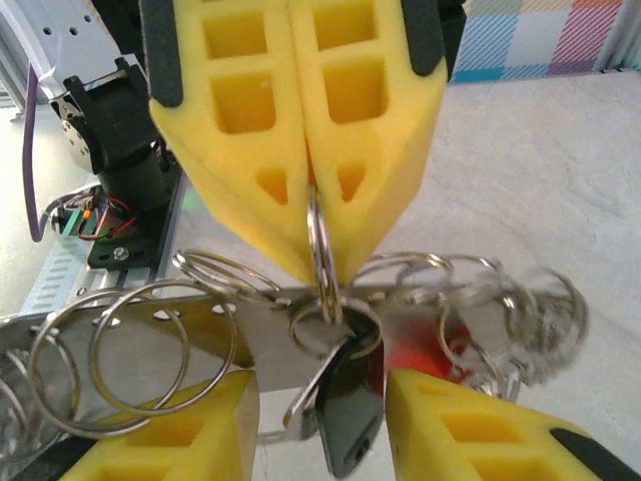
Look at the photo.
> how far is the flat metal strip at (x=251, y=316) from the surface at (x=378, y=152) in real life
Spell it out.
four centimetres
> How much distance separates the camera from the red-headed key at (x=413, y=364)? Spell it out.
nine centimetres
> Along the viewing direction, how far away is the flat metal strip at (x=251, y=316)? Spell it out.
eight centimetres
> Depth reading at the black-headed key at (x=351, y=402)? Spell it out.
nine centimetres
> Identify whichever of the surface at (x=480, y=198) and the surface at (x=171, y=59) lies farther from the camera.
the surface at (x=480, y=198)
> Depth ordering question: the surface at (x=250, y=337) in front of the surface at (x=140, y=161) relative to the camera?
yes
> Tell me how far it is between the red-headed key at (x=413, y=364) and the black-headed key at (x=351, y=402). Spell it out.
two centimetres
